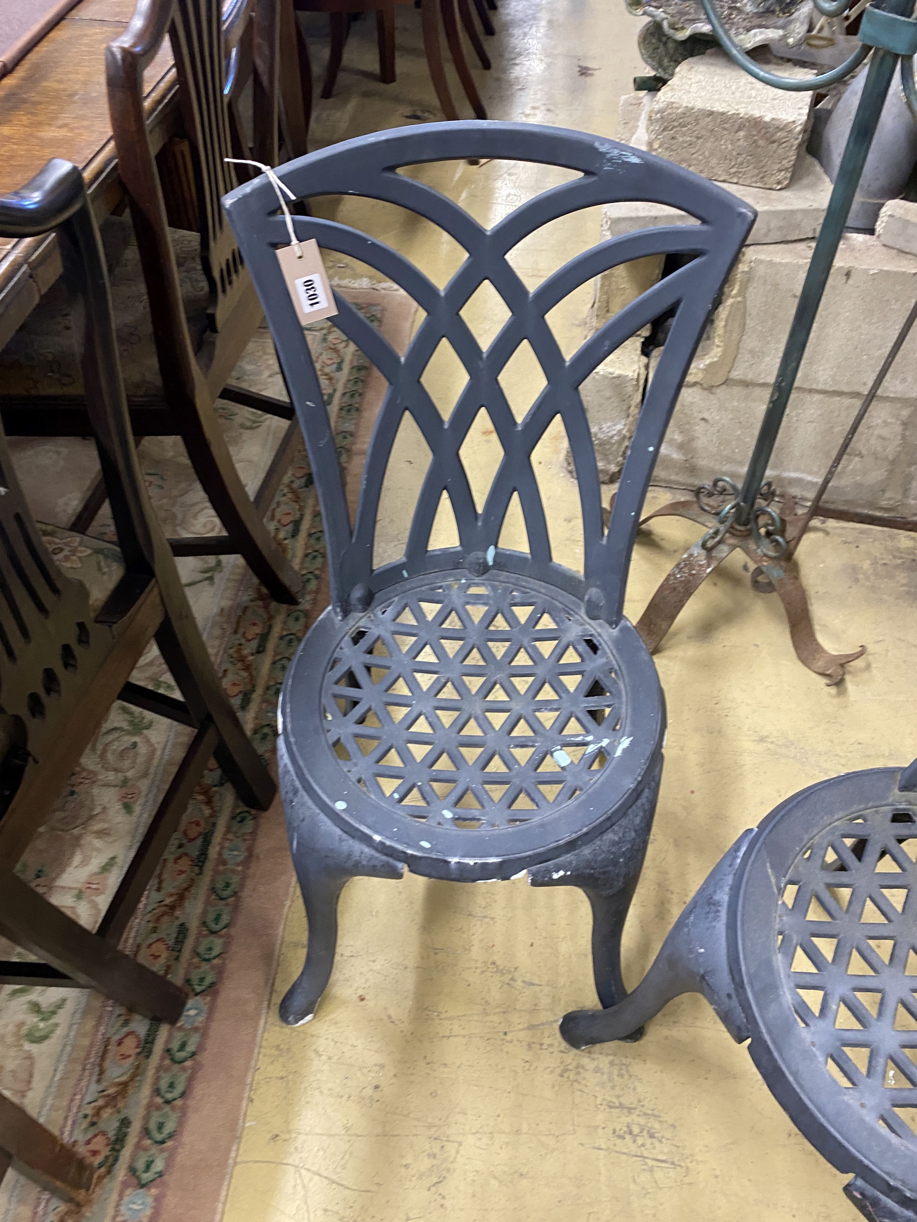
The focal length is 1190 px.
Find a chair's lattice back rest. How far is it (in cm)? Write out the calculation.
Pixel: (489, 364)
Edges: (453, 566), (526, 126)
Apparent size = √((526 - 453)² + (566 - 126)²) = 446 px
Actual size ≈ 38.9 cm
Distance = focal length × actual size / apparent size = 1190 × 38.9 / 446 = 103.8 cm
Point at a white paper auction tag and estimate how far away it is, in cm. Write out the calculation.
Pixel: (307, 281)
Edges: (295, 246), (318, 320)
Apparent size = √((318 - 295)² + (320 - 246)²) = 77 px
Actual size ≈ 6.5 cm
Distance = focal length × actual size / apparent size = 1190 × 6.5 / 77 = 100.5 cm
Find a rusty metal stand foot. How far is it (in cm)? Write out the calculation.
Pixel: (762, 581)
Edges: (642, 525), (865, 649)
Apparent size = √((865 - 642)² + (649 - 525)²) = 255 px
Actual size ≈ 32.2 cm
Distance = focal length × actual size / apparent size = 1190 × 32.2 / 255 = 150.3 cm
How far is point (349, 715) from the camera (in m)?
1.07
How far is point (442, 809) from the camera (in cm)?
100.2
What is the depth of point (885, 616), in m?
1.56
